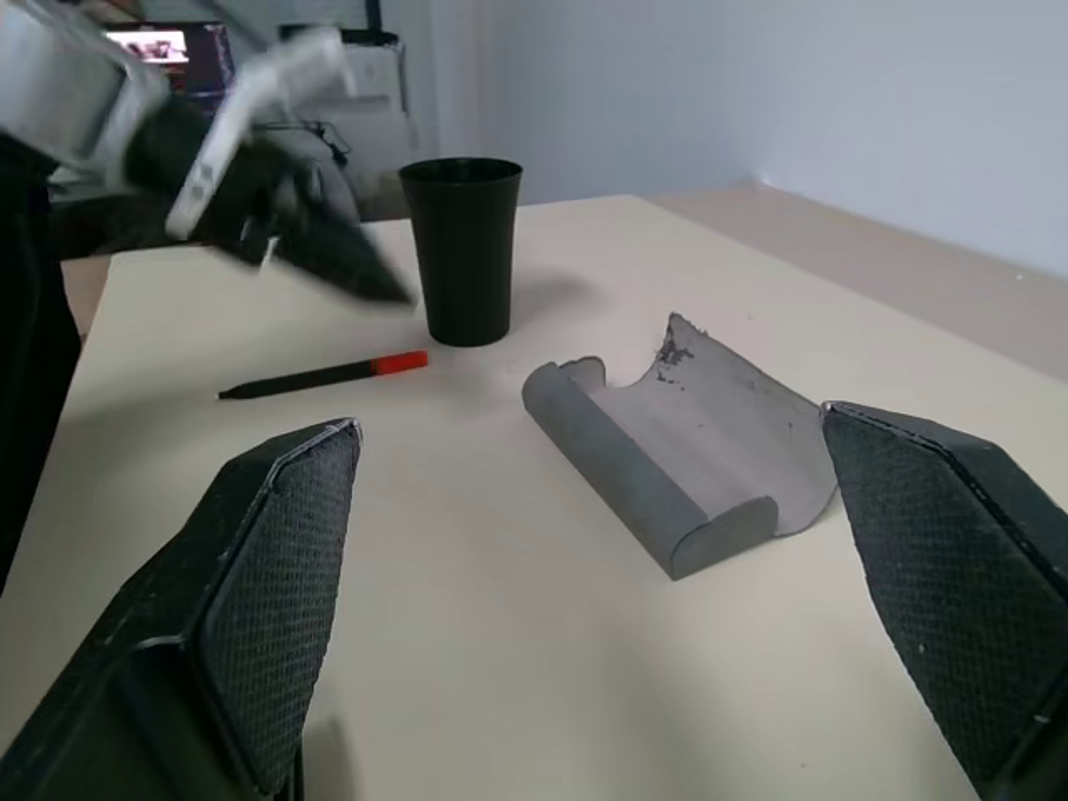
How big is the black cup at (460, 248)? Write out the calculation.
Physical size ≈ 13.0 cm
Endpoints: (460, 157), (460, 346)
Size in pixels = 346 − 157 = 189 px
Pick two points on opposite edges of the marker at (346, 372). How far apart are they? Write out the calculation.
Physical size ≈ 12.9 cm
Endpoints: (219, 397), (425, 357)
Size in pixels = √((425 − 219)² + (397 − 357)²) = 210 px
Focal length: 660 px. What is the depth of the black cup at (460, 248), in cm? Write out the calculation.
Depth = focal length × physical size / size in pixels = 660 × 13.0 / 189 = 45.4 cm
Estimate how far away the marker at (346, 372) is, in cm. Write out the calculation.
Depth = focal length × physical size / size in pixels = 660 × 12.9 / 210 = 40.5 cm
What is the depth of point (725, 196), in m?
0.841
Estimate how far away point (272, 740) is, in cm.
6.8
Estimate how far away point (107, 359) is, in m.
0.454
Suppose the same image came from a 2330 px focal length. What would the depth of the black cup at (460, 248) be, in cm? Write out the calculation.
Depth = focal length × physical size / size in pixels = 2330 × 13.0 / 189 = 160.3 cm
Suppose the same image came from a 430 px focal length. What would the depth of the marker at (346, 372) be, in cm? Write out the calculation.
Depth = focal length × physical size / size in pixels = 430 × 12.9 / 210 = 26.4 cm
